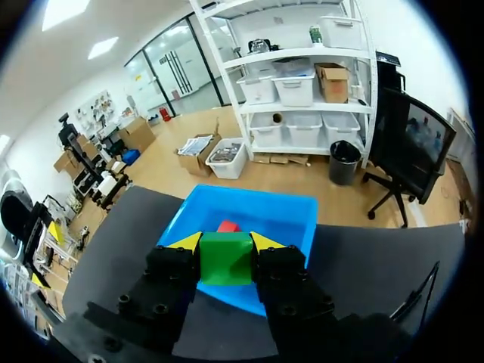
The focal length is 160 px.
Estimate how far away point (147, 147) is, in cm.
280.8
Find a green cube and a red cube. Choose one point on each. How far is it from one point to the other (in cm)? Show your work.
Green cube: pixel (227, 258), depth ~ 9.2 cm
Red cube: pixel (228, 225), depth ~ 26.5 cm
Gap across the image ~ 3.3 cm
Depth gap = 26.5 - 9.2 = 17.3 cm
Distance = sqrt(gap across the image**2 + depth gap**2) = sqrt(3.3**2 + 17.3**2) = 17.6 cm
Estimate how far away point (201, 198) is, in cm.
31.9
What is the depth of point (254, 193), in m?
0.25
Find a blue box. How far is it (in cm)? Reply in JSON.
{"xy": [295, 215], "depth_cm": 24.4}
